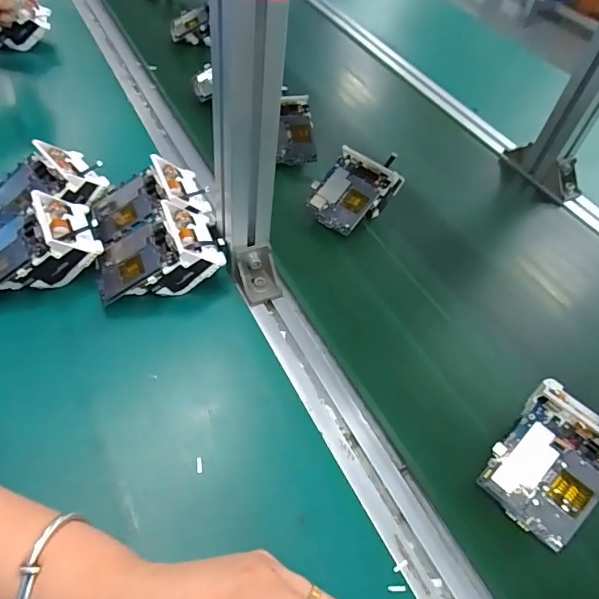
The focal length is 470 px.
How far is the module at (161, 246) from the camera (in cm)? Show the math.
Endpoints: (101, 300), (210, 226)
True span ≈ 12.6 cm
Span in pixels = sqrt((210 - 101)^2 + (300 - 226)^2) = 132 px
Depth = focal length * true span / span in pixels = 470 * 12.6 / 132 = 44.9 cm
